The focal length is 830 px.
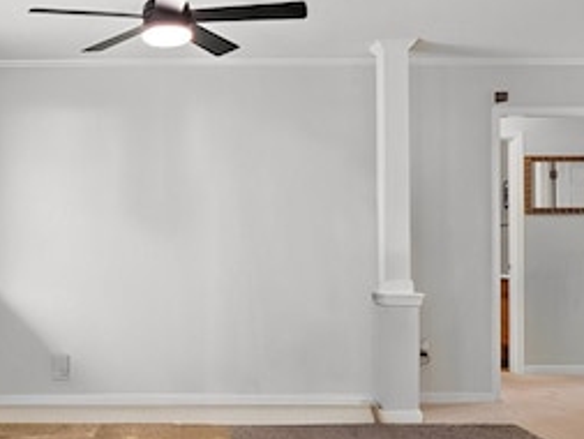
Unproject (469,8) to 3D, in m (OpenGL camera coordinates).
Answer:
(0.96, 1.17, -4.88)

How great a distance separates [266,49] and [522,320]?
3529 millimetres

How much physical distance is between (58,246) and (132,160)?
31.6 inches

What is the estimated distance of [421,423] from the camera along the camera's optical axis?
5.33 meters

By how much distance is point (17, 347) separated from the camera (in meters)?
5.63

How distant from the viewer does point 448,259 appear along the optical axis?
6075mm

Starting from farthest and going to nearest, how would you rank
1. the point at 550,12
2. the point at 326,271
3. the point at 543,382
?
1. the point at 543,382
2. the point at 326,271
3. the point at 550,12

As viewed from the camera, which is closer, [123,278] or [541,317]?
[123,278]

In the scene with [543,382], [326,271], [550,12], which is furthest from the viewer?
[543,382]

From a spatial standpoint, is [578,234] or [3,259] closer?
[3,259]

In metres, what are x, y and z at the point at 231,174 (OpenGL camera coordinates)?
(-0.44, 0.32, -5.85)

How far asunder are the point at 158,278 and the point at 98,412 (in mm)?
1021

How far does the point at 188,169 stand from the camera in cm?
581

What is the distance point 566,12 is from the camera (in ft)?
16.5

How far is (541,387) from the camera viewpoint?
685 cm

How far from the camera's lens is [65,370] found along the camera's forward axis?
5645 mm

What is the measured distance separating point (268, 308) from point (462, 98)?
202 cm

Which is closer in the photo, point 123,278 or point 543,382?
point 123,278

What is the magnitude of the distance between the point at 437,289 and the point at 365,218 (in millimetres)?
719

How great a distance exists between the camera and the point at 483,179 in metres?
6.12

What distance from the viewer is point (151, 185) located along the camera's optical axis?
18.9 feet

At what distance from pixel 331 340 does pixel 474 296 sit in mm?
1054

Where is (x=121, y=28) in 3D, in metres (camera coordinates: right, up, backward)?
(-1.05, 1.16, -4.99)
